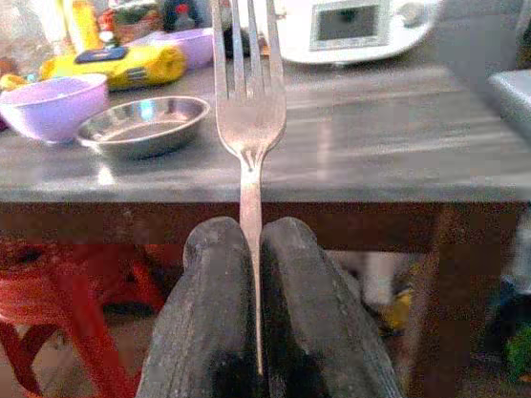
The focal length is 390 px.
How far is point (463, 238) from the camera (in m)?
0.315
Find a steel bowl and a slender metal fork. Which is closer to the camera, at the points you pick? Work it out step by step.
Steel bowl: pixel (103, 133), depth ≈ 48.5 cm
Slender metal fork: pixel (251, 109), depth ≈ 13.2 cm
Depths: 13.2 < 48.5
Answer: slender metal fork
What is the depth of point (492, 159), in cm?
30.9
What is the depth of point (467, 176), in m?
0.294
